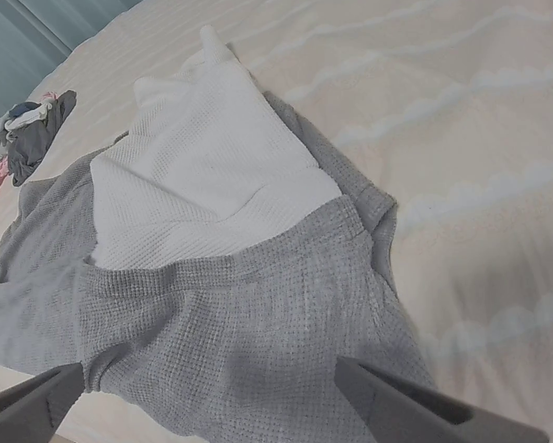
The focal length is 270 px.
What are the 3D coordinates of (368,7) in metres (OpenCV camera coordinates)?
(0.122, -0.248, 0.276)

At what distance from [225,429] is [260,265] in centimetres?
9.6

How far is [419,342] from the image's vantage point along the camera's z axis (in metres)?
0.134

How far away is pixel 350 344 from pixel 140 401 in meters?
0.142

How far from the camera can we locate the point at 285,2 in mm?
335

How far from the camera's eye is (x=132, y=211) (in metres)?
0.186

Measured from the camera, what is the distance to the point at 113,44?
2.182 ft

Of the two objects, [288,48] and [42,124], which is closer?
[288,48]

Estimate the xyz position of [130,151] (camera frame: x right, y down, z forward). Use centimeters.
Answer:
(-14.2, -7.2, 23.9)

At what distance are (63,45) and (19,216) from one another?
1422 mm

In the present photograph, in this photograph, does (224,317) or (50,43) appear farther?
(50,43)

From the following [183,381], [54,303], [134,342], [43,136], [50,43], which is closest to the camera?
[183,381]

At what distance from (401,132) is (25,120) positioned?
75.7 cm

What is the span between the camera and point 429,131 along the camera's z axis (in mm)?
184

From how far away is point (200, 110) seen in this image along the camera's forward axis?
218 mm

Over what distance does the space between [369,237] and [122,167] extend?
20.4 cm

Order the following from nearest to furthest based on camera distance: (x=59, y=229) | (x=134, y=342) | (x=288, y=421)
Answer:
1. (x=288, y=421)
2. (x=134, y=342)
3. (x=59, y=229)

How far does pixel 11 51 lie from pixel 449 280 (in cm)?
205.7

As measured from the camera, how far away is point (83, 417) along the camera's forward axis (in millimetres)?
177

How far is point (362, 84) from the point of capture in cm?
22.7

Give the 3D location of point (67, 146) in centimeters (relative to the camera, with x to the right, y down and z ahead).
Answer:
(-39.3, -15.2, 41.0)

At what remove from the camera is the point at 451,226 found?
154mm

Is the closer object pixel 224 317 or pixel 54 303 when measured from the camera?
pixel 224 317
